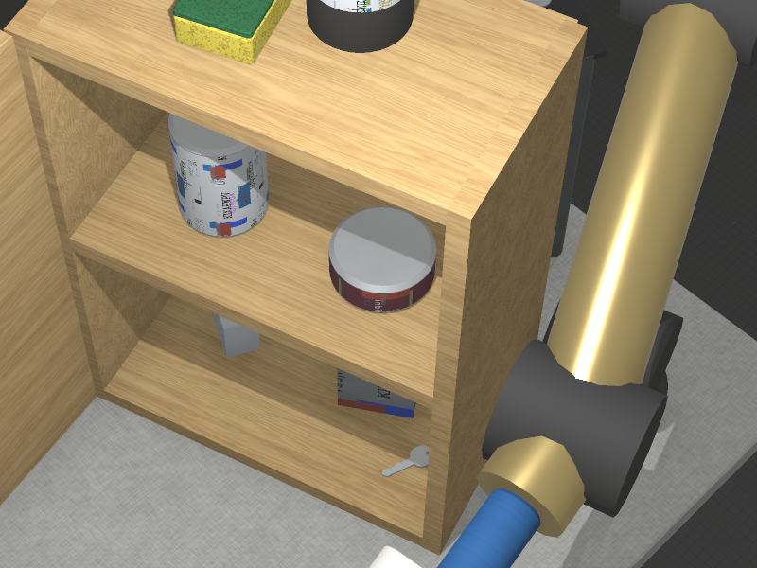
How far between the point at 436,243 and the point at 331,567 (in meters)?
0.315

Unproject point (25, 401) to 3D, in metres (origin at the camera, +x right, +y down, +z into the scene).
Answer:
(-0.306, 0.102, 1.472)

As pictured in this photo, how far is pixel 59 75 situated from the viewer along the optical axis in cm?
126.3

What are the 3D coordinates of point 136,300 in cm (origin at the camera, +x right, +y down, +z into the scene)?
(-22.3, 1.5, 156.7)

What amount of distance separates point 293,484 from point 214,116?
1.580ft

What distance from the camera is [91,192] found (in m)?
1.391

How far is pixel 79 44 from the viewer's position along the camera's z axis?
1.192m

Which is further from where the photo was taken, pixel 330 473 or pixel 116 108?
pixel 330 473

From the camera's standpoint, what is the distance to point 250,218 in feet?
4.522

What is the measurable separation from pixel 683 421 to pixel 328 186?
0.422 metres

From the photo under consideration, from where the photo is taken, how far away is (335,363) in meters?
1.335

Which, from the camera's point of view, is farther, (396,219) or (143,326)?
(143,326)

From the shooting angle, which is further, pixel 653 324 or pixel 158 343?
pixel 158 343

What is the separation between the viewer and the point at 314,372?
62.72 inches

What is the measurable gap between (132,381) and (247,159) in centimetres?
34.9

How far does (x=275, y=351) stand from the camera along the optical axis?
160.6 cm

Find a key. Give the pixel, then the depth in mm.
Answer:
[413, 459], 1537 mm

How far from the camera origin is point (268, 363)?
5.244ft
